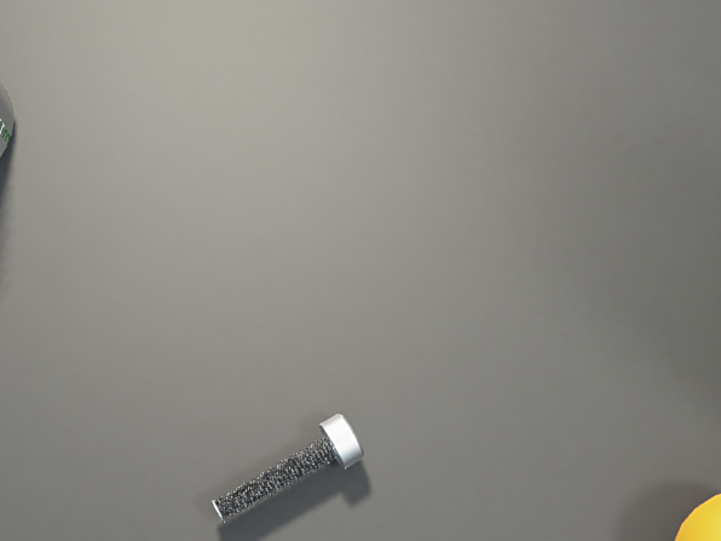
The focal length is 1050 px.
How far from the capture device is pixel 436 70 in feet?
1.866

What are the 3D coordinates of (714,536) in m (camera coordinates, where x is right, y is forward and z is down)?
(0.138, 0.413, 0.104)

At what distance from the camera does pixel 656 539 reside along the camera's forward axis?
0.462m

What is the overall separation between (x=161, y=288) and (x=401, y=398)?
130mm

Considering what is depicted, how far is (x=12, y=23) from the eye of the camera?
584 mm

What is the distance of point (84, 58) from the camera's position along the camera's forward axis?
57.3cm

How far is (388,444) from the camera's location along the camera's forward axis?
48.0cm

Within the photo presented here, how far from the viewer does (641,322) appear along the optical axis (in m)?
0.506

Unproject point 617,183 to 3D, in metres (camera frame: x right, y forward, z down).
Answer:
(0.131, 0.539, -0.044)

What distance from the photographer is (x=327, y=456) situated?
0.463 metres

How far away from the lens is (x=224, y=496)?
45.6cm
